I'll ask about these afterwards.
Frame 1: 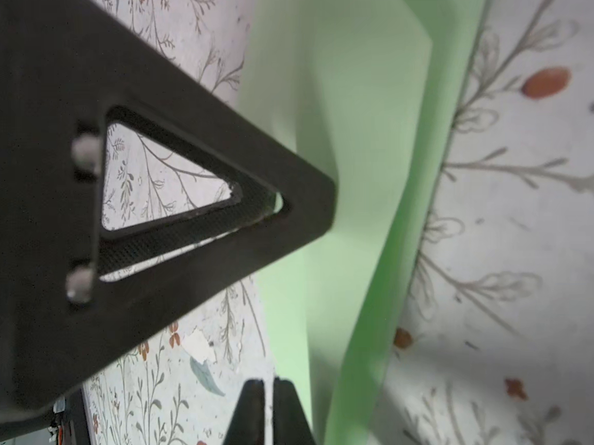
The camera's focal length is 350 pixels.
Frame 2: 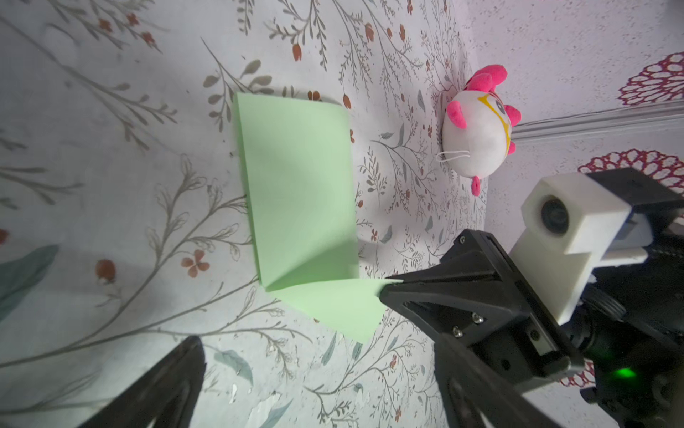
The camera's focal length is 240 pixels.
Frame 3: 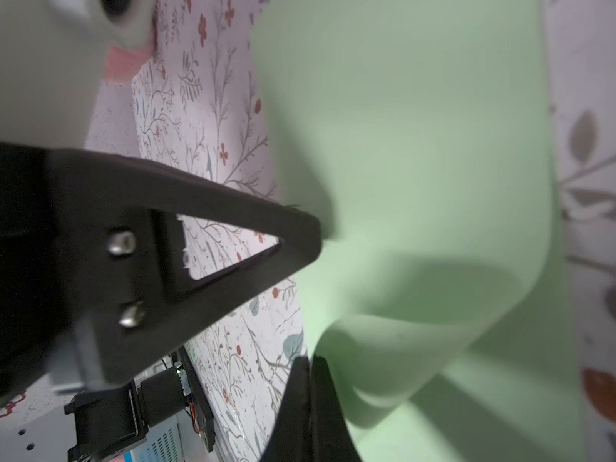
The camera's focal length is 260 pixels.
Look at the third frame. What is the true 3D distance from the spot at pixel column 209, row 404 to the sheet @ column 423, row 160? 40.7cm.
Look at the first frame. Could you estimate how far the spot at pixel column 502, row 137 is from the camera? 7.9cm.
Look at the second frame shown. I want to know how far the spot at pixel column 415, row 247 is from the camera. 31.8cm.
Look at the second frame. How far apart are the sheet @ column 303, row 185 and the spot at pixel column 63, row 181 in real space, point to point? 11.2cm.
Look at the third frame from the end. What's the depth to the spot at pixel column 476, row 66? 8.3cm.
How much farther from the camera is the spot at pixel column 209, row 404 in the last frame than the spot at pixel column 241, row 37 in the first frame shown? 20.3cm.
